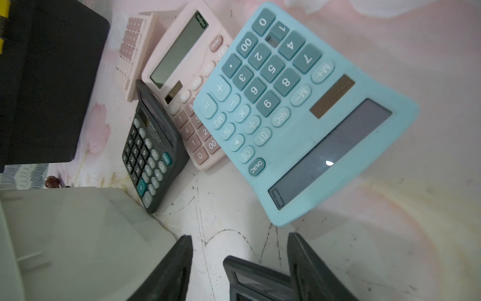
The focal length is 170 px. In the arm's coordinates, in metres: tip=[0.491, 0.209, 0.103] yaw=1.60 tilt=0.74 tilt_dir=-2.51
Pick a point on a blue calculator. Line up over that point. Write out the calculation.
Blue calculator: at (301, 119)
Spot straight below the gripper: (266, 221)
Error right in the picture ≈ 0.030 m
Error up in the picture ≈ 0.076 m
Picture right, in the arm's axes = (cos(yaw), sin(yaw)) = (cos(1.60), sin(1.60)) = (-0.029, 1.000)
Picture up, in the arm's axes = (-sin(yaw), cos(yaw)) = (-1.000, -0.029)
Move = error right × picture right + error up × picture up = 0.030 × (-0.029, 1.000) + 0.076 × (-1.000, -0.029) = (-0.077, 0.028) m
New position = tip + move = (0.491, 0.209) + (-0.077, 0.028) = (0.414, 0.237) m
Distance to move = √((-0.077)² + 0.028²) = 0.082 m
Lined up before moving (within 0.02 m)? 0.082 ≥ 0.02, so no
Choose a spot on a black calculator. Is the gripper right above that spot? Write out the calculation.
Black calculator: at (154, 155)
Spot straight below the gripper: (266, 221)
Error right in the picture ≈ -0.157 m
Error up in the picture ≈ 0.056 m
Picture right, in the arm's axes = (cos(yaw), sin(yaw)) = (cos(1.60), sin(1.60)) = (-0.029, 1.000)
Picture up, in the arm's axes = (-sin(yaw), cos(yaw)) = (-1.000, -0.029)
Move = error right × picture right + error up × picture up = -0.157 × (-0.029, 1.000) + 0.056 × (-1.000, -0.029) = (-0.051, -0.159) m
New position = tip + move = (0.491, 0.209) + (-0.051, -0.159) = (0.440, 0.050) m
Distance to move = √((-0.051)² + (-0.159)²) = 0.167 m
Lined up (within 0.02 m)? 0.167 ≥ 0.02, so no
